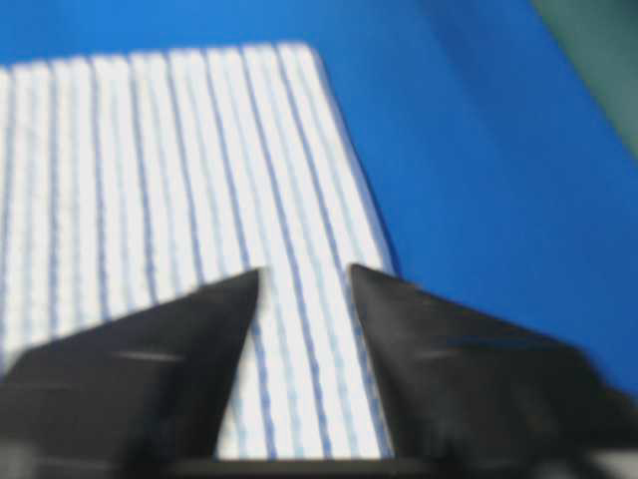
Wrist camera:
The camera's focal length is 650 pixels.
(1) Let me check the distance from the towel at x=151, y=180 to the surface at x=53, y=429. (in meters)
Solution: 0.334
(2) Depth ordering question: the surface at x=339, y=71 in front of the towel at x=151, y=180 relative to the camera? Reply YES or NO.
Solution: NO.
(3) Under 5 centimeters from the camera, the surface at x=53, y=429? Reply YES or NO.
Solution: NO.
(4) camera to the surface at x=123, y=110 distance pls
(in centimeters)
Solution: 42.7
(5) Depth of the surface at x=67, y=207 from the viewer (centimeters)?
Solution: 37.6
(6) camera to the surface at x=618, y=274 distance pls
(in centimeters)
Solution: 36.8
